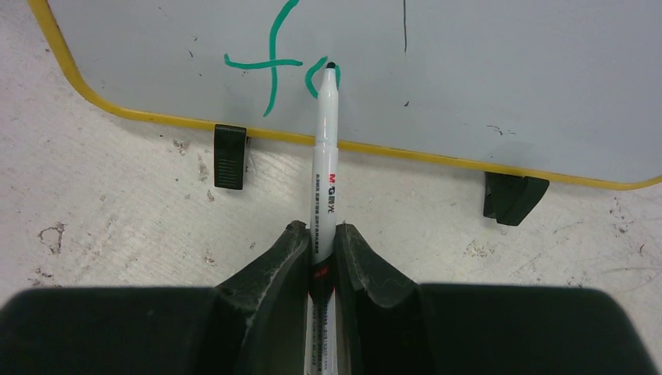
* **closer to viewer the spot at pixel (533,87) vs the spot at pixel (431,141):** The spot at pixel (533,87)
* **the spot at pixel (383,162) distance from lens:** 19.2 centimetres
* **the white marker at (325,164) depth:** 12.8 centimetres
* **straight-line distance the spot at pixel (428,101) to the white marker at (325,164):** 5.5 centimetres
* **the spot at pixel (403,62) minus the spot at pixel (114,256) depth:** -3.6 centimetres
